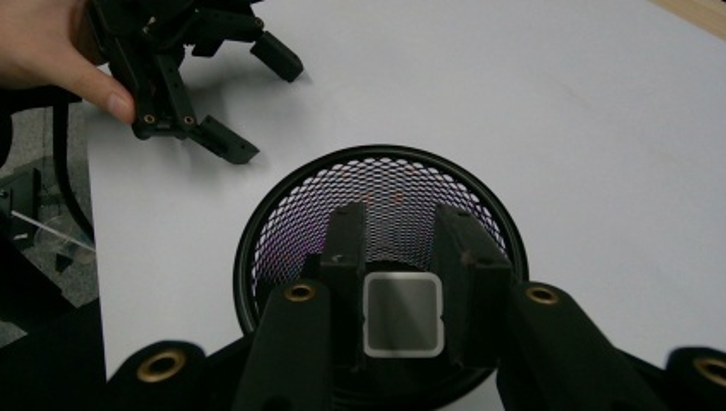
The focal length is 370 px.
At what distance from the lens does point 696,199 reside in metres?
0.232

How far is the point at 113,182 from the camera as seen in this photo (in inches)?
10.60

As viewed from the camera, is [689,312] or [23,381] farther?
[23,381]

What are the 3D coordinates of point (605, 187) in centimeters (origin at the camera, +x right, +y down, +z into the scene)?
(15.8, -1.1, 24.0)

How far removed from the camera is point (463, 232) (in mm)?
84

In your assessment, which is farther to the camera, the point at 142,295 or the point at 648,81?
the point at 648,81

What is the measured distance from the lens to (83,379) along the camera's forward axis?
0.292 m

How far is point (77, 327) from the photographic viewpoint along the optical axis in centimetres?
31.9

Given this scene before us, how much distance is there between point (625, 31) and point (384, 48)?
21.3 cm

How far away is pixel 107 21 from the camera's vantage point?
211mm

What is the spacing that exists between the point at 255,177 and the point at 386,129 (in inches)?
3.99

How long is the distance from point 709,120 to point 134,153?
425 mm

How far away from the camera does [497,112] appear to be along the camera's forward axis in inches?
11.09

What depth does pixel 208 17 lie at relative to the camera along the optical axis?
0.825ft

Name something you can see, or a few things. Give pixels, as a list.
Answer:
- mesh cup (293, 213)

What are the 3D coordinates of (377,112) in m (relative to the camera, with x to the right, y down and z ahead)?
(0.012, -0.072, 0.290)

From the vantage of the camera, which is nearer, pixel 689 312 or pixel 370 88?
pixel 689 312

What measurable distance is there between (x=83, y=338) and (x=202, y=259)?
0.585ft
